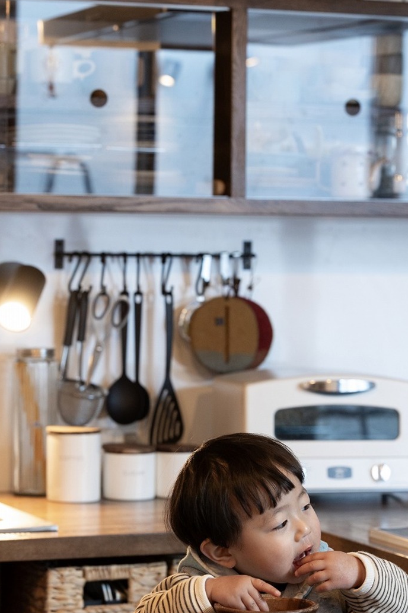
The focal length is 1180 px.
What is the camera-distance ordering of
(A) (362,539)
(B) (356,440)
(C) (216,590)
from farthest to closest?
(B) (356,440)
(A) (362,539)
(C) (216,590)

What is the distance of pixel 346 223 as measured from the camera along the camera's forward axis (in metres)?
3.03

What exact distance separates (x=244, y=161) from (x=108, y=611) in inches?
38.9

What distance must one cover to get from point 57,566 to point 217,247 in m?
0.96

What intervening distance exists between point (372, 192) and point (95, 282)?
70 centimetres

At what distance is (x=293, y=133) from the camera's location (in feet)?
8.79

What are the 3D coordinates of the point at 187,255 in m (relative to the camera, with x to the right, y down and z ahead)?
(-0.04, -0.12, 2.91)

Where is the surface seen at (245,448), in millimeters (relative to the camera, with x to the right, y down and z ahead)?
(54, 184, 1545)

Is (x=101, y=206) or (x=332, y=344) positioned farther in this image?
(x=332, y=344)

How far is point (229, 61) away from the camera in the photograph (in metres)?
2.60

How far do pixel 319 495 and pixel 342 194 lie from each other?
0.68 meters

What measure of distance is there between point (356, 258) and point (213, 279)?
15.3 inches

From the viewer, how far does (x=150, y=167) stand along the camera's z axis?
2.60 metres

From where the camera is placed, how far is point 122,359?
2860 millimetres

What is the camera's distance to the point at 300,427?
2.64 m

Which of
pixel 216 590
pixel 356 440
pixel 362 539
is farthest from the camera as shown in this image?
pixel 356 440

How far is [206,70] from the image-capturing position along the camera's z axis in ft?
8.62

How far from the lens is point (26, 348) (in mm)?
2769

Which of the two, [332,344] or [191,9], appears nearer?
[191,9]

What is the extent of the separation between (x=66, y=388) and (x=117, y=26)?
0.84m

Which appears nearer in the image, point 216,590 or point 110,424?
point 216,590

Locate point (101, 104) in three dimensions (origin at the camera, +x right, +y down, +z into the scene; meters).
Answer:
(-0.22, -0.44, 2.58)

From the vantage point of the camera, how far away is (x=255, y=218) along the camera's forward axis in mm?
2971
